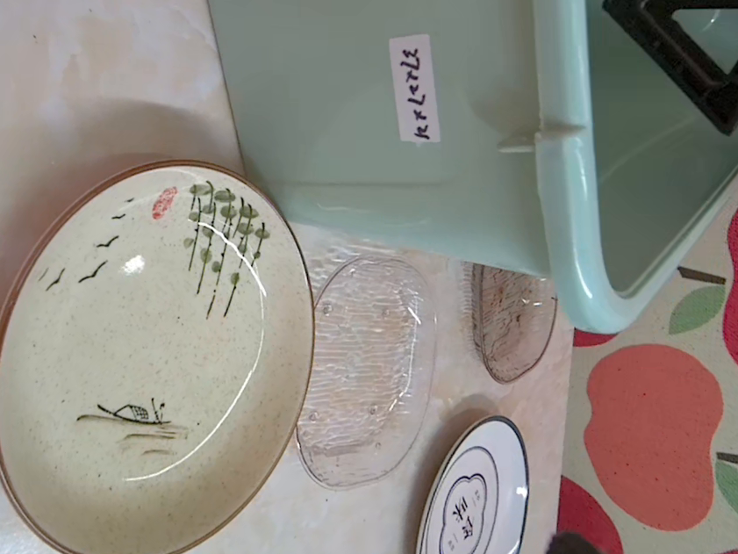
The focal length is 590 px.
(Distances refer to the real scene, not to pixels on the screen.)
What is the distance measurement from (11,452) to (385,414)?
0.29 m

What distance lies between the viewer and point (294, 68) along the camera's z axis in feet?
0.88

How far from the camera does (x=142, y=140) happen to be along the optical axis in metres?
0.28

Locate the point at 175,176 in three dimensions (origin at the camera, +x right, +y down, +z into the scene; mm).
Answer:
(-92, -45, 264)

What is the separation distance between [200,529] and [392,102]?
0.712 feet

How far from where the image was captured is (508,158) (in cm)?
21.1

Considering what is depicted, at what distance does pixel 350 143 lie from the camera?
0.26 metres

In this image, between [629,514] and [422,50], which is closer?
[422,50]

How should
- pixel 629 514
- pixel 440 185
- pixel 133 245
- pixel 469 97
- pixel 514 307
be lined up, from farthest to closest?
pixel 629 514, pixel 514 307, pixel 133 245, pixel 440 185, pixel 469 97

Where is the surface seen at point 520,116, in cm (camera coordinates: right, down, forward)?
(4.7, -4.9, 20.0)

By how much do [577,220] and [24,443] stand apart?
229mm

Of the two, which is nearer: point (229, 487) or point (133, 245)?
point (133, 245)

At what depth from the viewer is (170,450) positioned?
12.04 inches

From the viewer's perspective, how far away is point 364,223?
28.4 cm

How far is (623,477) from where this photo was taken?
2.513ft

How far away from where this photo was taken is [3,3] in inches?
8.52

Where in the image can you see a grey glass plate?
(510,320)

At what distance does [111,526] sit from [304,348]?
0.13 metres
